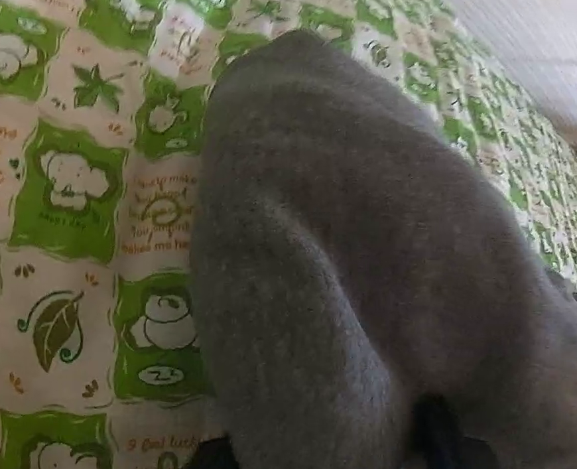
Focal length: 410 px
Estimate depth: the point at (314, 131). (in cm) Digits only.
11.2
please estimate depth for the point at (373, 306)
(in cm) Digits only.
10.3
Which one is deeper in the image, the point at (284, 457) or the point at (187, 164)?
point at (187, 164)
